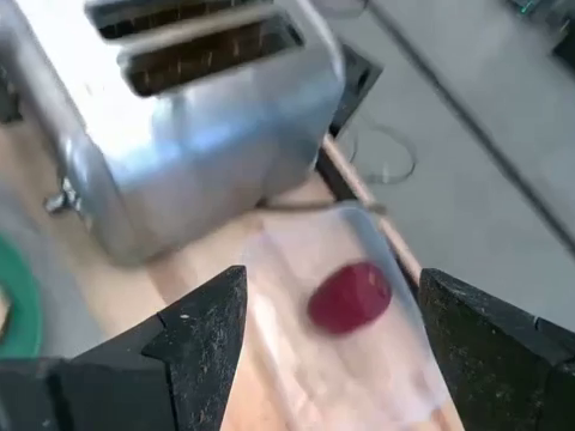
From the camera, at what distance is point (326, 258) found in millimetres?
446

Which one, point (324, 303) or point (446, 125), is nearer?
point (324, 303)

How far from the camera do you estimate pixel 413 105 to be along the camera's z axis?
5.677ft

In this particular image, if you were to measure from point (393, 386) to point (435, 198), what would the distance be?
1270 mm

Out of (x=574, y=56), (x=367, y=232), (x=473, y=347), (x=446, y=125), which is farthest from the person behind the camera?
(x=574, y=56)

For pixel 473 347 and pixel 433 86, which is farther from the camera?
pixel 433 86

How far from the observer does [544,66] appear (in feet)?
6.984

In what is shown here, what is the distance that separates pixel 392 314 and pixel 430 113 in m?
1.523

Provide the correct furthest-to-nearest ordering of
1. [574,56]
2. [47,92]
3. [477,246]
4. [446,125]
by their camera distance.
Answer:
1. [574,56]
2. [446,125]
3. [477,246]
4. [47,92]

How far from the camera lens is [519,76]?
6.682 ft

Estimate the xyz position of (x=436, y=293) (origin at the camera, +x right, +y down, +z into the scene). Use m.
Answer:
(0.037, 0.019, 0.094)

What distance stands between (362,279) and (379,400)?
13.5 centimetres

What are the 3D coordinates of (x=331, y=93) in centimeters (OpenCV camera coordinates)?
(3.9, -10.6, 34.0)

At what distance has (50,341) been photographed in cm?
35.5

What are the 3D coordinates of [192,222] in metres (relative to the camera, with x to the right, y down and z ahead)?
(-0.089, 0.006, 0.367)

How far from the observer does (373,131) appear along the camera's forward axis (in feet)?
5.161

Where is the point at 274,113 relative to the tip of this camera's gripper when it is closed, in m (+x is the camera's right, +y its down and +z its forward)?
(-0.024, -0.101, 0.205)

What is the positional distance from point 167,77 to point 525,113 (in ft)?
6.976

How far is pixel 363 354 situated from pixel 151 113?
31.2 centimetres

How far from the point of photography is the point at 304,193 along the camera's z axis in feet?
1.538

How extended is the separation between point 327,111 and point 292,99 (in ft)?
0.166

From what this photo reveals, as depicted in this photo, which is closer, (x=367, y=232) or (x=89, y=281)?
(x=89, y=281)

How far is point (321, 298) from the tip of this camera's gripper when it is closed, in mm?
286

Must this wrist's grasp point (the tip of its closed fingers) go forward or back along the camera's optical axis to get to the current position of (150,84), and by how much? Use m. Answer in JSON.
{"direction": "forward", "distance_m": 0.166}

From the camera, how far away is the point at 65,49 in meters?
0.259

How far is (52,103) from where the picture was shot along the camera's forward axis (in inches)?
9.77

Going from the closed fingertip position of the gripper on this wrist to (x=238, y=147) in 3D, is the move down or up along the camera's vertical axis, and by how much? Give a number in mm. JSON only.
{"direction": "up", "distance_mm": 74}
